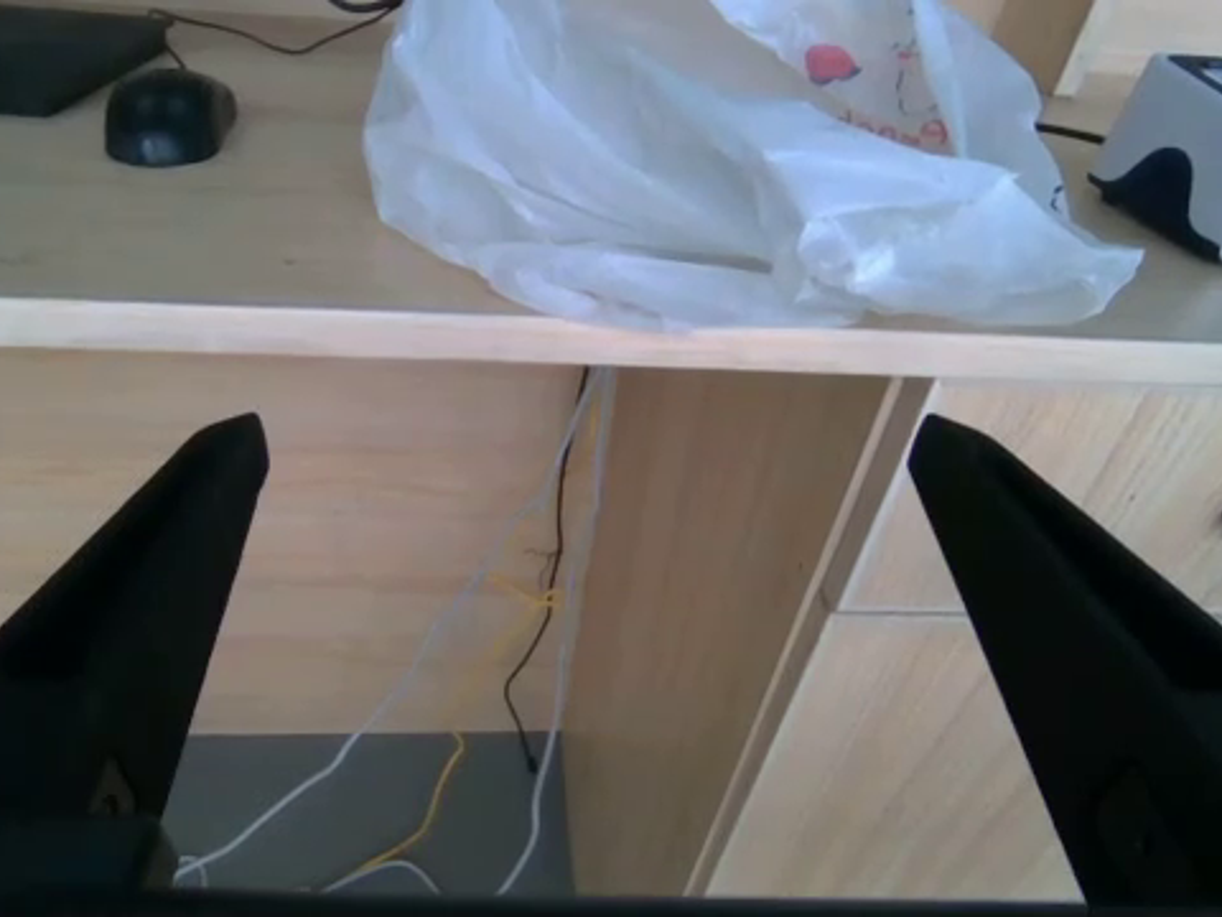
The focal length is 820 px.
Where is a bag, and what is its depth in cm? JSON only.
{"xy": [711, 141], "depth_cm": 23.0}
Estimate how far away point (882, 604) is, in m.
0.405
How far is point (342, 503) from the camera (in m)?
0.941
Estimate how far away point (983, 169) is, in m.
0.214
